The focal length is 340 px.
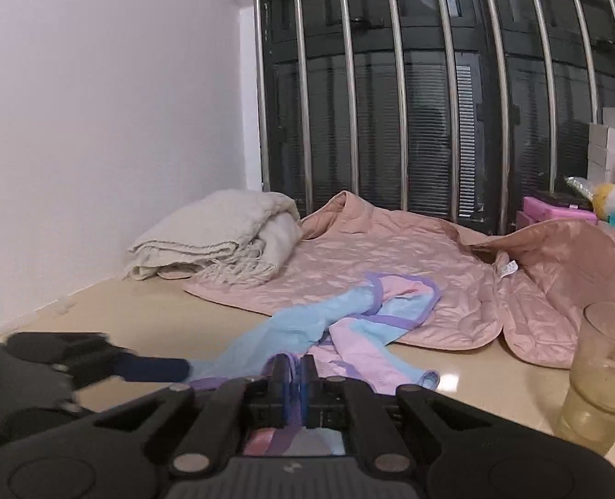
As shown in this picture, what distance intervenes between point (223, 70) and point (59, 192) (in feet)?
2.152

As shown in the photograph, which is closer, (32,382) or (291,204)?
(32,382)

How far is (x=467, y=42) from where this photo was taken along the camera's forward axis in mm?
736

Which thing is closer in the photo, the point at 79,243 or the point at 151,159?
the point at 79,243

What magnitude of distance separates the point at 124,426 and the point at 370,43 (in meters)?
1.023

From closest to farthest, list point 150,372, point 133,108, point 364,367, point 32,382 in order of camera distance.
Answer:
point 32,382 → point 150,372 → point 364,367 → point 133,108

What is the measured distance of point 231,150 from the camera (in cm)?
103.8

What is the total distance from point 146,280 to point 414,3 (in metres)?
0.996

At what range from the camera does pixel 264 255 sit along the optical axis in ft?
1.873

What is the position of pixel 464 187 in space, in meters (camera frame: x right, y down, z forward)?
(0.420, -0.173, 0.848)

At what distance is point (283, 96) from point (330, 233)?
473 millimetres

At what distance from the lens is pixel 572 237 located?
1.401ft

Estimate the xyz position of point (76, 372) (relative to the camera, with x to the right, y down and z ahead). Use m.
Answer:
(-0.133, 0.068, 0.157)

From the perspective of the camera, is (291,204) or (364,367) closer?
(364,367)

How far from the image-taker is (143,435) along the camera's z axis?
5.6 cm

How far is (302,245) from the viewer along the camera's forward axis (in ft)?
2.531

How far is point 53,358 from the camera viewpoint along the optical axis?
0.157 meters

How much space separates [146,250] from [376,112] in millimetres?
674

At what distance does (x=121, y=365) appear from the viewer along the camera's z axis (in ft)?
0.605

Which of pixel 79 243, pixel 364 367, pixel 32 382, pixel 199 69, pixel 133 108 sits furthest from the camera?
pixel 199 69

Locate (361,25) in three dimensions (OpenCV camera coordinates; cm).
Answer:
(16.2, -65.1, 83.3)

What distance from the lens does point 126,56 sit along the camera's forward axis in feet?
2.046

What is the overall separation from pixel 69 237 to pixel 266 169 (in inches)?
23.47
